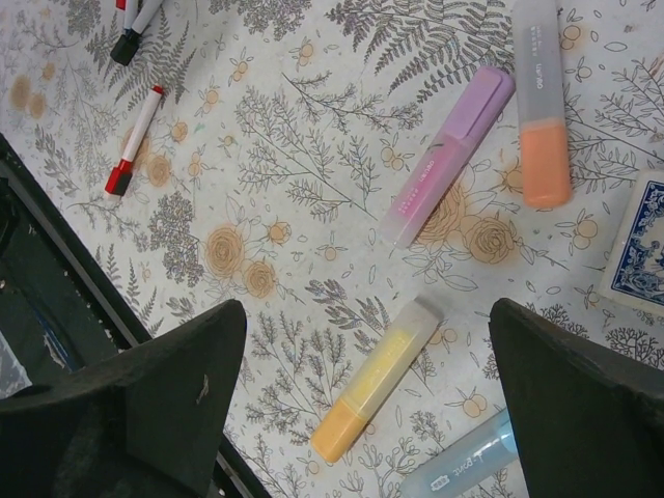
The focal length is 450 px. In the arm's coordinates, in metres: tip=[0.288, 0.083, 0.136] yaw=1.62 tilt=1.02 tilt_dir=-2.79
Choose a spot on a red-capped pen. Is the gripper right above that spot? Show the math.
Red-capped pen: at (121, 173)
Spot straight below the gripper: (468, 298)
Gap right in the picture ≈ -0.306 m
Gap up in the picture ≈ 0.109 m
Picture right, in the arm's axes = (cos(yaw), sin(yaw)) = (cos(1.62), sin(1.62)) = (-0.049, 0.999)
Picture up, in the arm's axes = (-sin(yaw), cos(yaw)) = (-0.999, -0.049)
Move = gap right × picture right + gap up × picture up = -0.306 × (-0.049, 0.999) + 0.109 × (-0.999, -0.049) = (-0.094, -0.311) m
Target = tip + move = (0.288, 0.083) + (-0.094, -0.311) = (0.194, -0.228) m
Length of the move = √((-0.094)² + (-0.311)²) = 0.325 m
Lined up (within 0.02 m)? 0.325 ≥ 0.02, so no
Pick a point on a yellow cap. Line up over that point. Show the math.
Yellow cap: at (341, 425)
Spot straight below the gripper: (468, 298)
Gap right in the picture ≈ -0.078 m
Gap up in the picture ≈ -0.080 m
Picture right, in the arm's axes = (cos(yaw), sin(yaw)) = (cos(1.62), sin(1.62)) = (-0.049, 0.999)
Picture up, in the arm's axes = (-sin(yaw), cos(yaw)) = (-0.999, -0.049)
Move = gap right × picture right + gap up × picture up = -0.078 × (-0.049, 0.999) + (-0.080) × (-0.999, -0.049) = (0.084, -0.074) m
Target = tip + move = (0.288, 0.083) + (0.084, -0.074) = (0.372, 0.009) m
Length of the move = √(0.084² + (-0.074)²) = 0.112 m
Lined up before moving (within 0.02 m)? 0.112 ≥ 0.02, so no
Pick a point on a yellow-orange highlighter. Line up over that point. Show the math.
Yellow-orange highlighter: at (541, 121)
Spot straight below the gripper: (468, 298)
Gap right in the picture ≈ 0.046 m
Gap up in the picture ≈ 0.094 m
Picture right, in the arm's axes = (cos(yaw), sin(yaw)) = (cos(1.62), sin(1.62)) = (-0.049, 0.999)
Picture up, in the arm's axes = (-sin(yaw), cos(yaw)) = (-0.999, -0.049)
Move = gap right × picture right + gap up × picture up = 0.046 × (-0.049, 0.999) + 0.094 × (-0.999, -0.049) = (-0.096, 0.041) m
Target = tip + move = (0.288, 0.083) + (-0.096, 0.041) = (0.192, 0.124) m
Length of the move = √((-0.096)² + 0.041²) = 0.104 m
Lined up before moving (within 0.02 m)? 0.104 ≥ 0.02, so no
